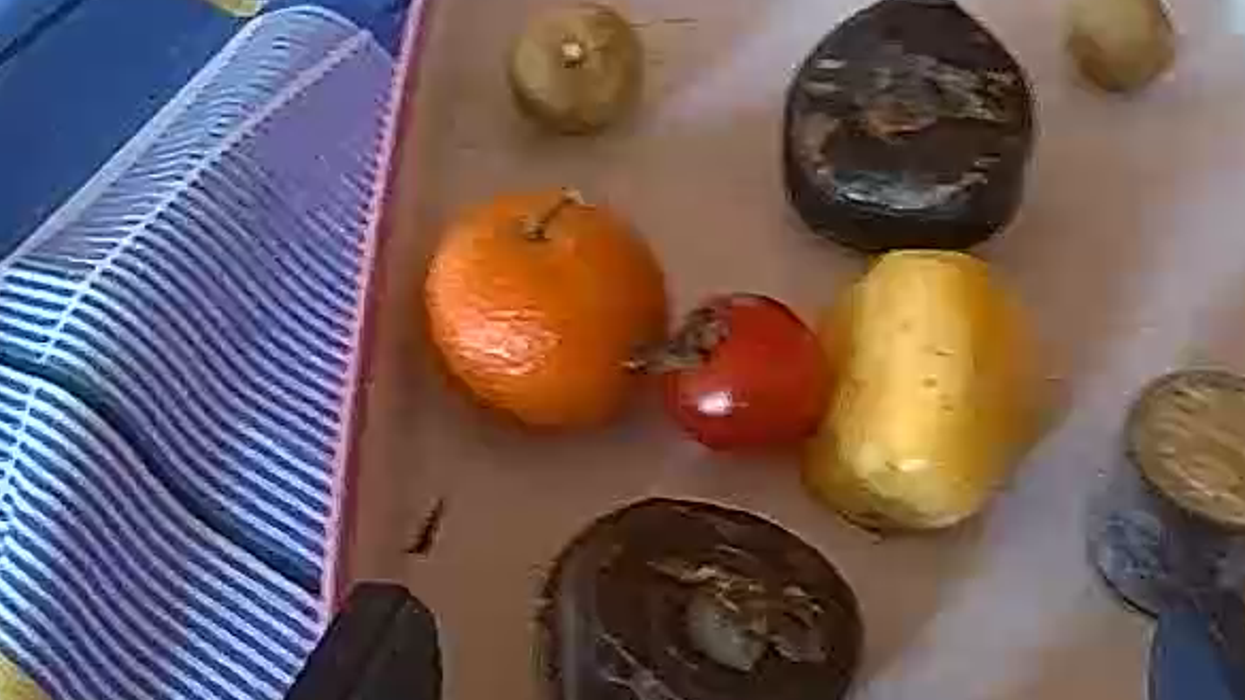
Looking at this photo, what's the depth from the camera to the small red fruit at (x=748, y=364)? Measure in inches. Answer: Its depth is about 7.9 inches.
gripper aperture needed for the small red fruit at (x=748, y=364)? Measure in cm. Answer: Best guess: 2.5 centimetres.
